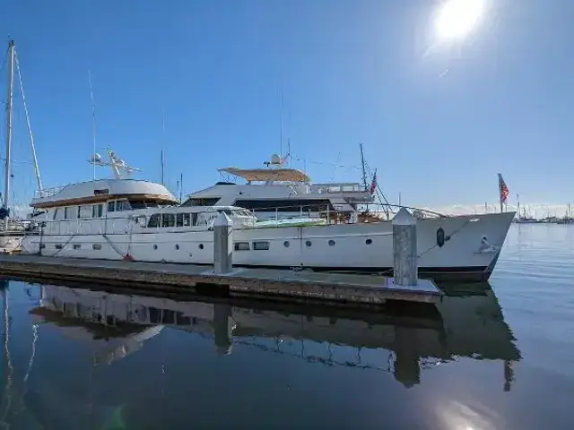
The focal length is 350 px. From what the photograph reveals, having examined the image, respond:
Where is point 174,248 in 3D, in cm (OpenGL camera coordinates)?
(-519, -155, -1627)

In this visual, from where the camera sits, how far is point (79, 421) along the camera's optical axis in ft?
15.5

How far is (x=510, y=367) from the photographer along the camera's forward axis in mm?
6469

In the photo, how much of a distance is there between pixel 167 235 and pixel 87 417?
11964 mm

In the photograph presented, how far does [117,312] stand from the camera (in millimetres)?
10750

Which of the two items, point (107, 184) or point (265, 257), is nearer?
point (265, 257)

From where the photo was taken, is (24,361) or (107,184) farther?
(107,184)

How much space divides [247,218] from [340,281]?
642cm

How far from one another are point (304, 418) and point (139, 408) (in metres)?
2.34

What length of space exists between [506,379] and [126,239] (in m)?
16.2

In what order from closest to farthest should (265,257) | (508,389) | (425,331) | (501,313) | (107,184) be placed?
(508,389) < (425,331) < (501,313) < (265,257) < (107,184)

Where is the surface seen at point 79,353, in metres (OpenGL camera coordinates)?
(-4.28, -2.86, -7.28)

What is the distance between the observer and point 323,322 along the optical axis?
953 centimetres

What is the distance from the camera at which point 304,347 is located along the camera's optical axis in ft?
25.2

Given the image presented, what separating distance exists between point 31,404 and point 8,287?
1292cm

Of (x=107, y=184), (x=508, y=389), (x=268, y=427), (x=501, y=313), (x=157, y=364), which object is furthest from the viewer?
(x=107, y=184)

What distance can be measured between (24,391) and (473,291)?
14.1 m

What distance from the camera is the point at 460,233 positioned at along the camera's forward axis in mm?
13820

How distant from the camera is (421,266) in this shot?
14.2 m

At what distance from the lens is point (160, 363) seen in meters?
6.68

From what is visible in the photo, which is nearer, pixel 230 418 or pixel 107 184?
pixel 230 418

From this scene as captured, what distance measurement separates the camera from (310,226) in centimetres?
1405

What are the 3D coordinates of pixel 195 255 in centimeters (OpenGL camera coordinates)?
(-412, -183, -1582)
